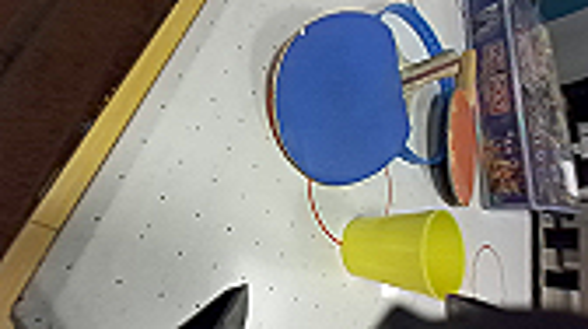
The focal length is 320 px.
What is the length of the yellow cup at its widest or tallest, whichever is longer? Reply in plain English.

The true length of the yellow cup, not its pixel size, is 10.7 cm.

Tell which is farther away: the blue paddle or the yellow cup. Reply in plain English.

Seen from the camera, of the blue paddle and the yellow cup the further one is the blue paddle.

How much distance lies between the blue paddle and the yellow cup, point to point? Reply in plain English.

Straight-line distance, the blue paddle to the yellow cup: 14.5 cm.

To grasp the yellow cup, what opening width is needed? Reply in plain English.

Edge to edge, the yellow cup spans 5.4 cm.

